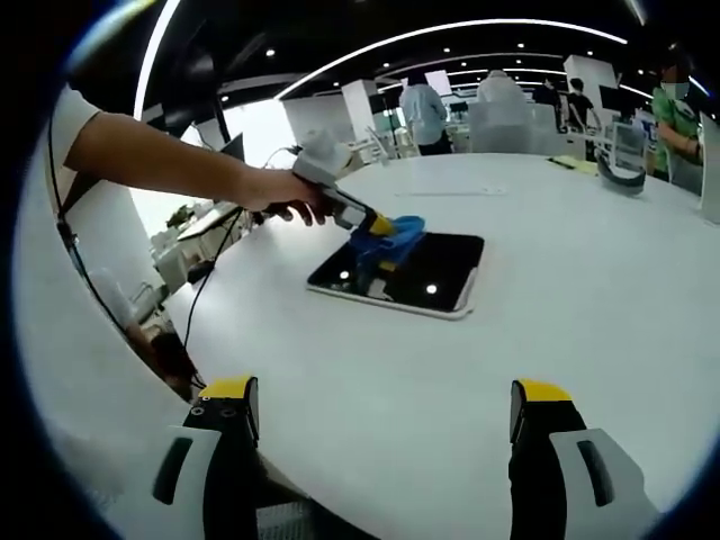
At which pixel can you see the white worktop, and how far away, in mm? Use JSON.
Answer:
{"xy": [450, 371], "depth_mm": 176}

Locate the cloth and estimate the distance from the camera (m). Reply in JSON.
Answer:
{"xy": [395, 237], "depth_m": 0.350}

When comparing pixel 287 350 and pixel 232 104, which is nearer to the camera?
pixel 287 350

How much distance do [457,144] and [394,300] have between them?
2610mm

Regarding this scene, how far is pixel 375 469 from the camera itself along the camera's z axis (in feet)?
0.41

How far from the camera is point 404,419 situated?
15.3 cm

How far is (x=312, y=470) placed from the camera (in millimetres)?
128

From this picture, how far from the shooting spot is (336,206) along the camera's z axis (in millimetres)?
315

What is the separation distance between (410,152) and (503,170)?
3935 millimetres

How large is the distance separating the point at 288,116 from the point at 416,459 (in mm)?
5999

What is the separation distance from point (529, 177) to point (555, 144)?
1.808ft

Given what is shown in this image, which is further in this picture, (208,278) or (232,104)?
(232,104)

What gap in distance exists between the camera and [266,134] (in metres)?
4.11

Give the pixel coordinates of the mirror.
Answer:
[433,276]

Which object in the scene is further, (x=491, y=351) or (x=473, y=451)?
(x=491, y=351)

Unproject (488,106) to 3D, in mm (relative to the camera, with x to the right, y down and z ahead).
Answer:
(554, -815, 834)

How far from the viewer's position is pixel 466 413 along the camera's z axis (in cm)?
14.3

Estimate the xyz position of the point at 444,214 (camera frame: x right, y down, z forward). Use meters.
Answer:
(0.133, -0.113, 0.423)

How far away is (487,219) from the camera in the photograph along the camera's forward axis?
0.37m

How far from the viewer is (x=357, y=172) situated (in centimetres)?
104.6
